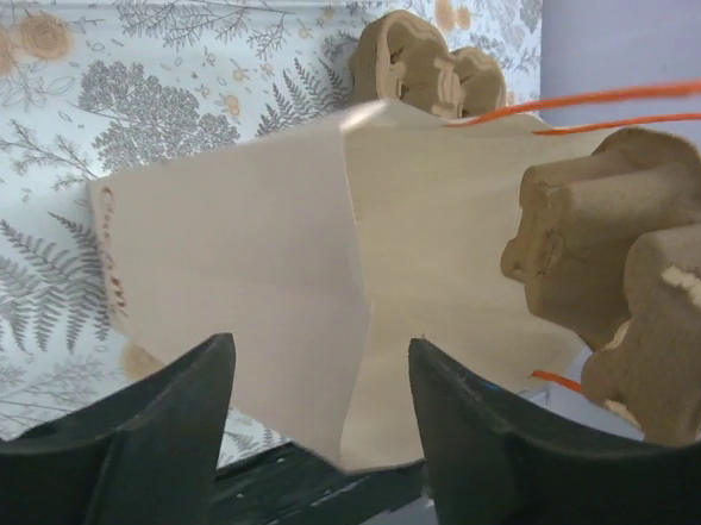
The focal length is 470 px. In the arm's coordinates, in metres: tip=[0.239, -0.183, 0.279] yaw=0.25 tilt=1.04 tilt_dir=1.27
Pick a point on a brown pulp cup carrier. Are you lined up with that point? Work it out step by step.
Brown pulp cup carrier: pixel (402, 60)
Where the gripper would land if lowered vertically: (92, 300)
Offset right in the picture: about 0.286 m
Offset up in the picture: about 0.238 m
Picture right, in the arm's axes = (cos(yaw), sin(yaw)) = (cos(0.25), sin(0.25)) = (0.969, 0.247)
Picture up, in the arm's axes = (-sin(yaw), cos(yaw)) = (-0.247, 0.969)
Move = offset right * picture right + offset up * picture up = 0.286 * (0.969, 0.247) + 0.238 * (-0.247, 0.969) = (0.218, 0.301) m
New position = tip + move = (0.239, -0.183) + (0.218, 0.301) = (0.457, 0.118) m
Distance to move = sqrt(0.218^2 + 0.301^2) = 0.372 m
Lined up (within 0.02 m)? 0.372 >= 0.02, so no
